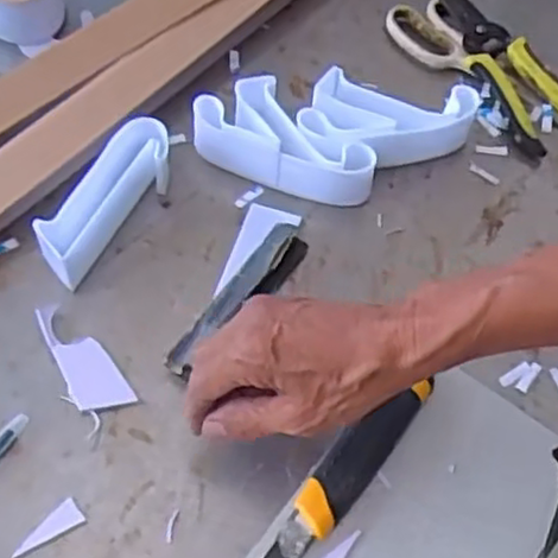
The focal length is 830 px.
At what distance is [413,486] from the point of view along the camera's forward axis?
0.505 m

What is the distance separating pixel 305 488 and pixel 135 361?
142 millimetres

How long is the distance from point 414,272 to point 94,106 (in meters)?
0.278

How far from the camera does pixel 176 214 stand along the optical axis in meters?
0.605

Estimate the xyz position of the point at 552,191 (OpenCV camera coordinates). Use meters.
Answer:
(0.212, -0.068, 0.638)

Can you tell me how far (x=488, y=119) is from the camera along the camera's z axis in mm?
668

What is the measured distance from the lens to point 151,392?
53.4 cm

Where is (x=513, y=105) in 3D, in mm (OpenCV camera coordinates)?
(194, -144, 684)

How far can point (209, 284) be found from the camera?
57.4 cm

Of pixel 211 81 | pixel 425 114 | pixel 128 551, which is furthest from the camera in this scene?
pixel 211 81

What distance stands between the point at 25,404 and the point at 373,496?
0.744 feet

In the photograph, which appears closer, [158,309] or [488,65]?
[158,309]

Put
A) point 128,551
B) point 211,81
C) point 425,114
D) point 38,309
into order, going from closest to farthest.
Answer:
point 128,551, point 38,309, point 425,114, point 211,81

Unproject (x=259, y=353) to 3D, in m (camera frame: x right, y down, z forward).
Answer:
(-0.010, 0.038, 0.421)

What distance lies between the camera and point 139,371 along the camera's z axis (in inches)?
21.25

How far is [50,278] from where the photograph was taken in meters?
0.566

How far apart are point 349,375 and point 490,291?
0.082 m

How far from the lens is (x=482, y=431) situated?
527mm

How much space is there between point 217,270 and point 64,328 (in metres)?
0.111

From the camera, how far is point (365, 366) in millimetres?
418

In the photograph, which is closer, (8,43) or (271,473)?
(271,473)

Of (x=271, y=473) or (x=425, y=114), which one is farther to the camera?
(x=425, y=114)

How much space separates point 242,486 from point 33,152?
29.8 cm
